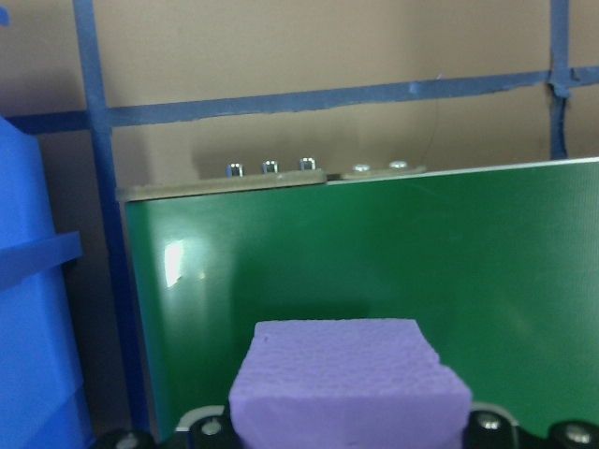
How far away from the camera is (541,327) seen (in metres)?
0.172

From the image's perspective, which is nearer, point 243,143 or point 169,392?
point 169,392

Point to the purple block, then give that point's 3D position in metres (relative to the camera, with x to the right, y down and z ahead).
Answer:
(351, 383), at (0.013, 0.044, 0.121)

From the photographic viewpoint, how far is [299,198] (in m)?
0.163

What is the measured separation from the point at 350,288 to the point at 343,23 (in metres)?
0.139

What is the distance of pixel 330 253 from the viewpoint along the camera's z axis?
166mm

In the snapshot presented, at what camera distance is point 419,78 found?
0.226 metres

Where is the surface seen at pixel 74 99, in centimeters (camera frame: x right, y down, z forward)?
(-11.9, -6.5, 22.5)

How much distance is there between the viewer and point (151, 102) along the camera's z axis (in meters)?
0.226

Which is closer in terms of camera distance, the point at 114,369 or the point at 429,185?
the point at 429,185

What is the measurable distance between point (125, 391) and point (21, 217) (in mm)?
113

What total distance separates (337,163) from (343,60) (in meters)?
0.053

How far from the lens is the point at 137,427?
249 millimetres

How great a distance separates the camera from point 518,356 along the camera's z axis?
6.84 inches

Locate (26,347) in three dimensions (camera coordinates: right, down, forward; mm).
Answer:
(-119, 53, 186)

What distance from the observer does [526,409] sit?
0.577ft

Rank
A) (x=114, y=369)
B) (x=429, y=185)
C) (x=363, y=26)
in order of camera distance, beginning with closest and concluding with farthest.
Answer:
(x=429, y=185), (x=363, y=26), (x=114, y=369)

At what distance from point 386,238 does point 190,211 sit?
7.5 centimetres

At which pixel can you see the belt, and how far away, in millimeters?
[375, 271], 168 millimeters
